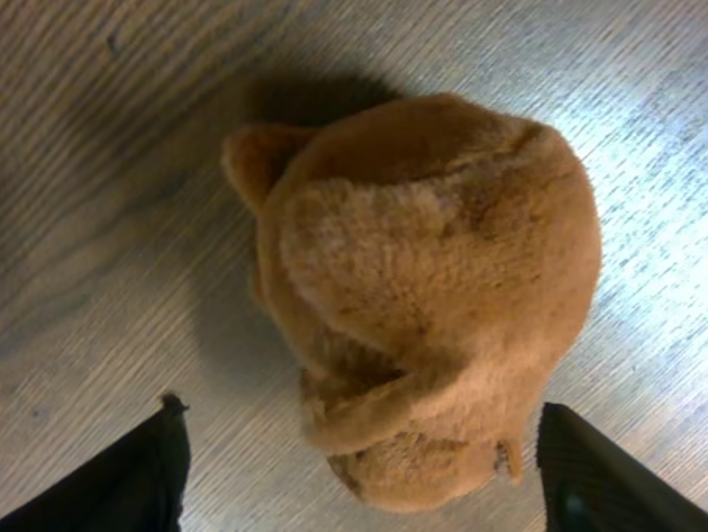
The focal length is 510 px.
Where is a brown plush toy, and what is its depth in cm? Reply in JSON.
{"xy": [419, 202], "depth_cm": 9.4}
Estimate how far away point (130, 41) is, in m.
0.142
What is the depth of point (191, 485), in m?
0.199
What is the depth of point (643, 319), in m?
0.206
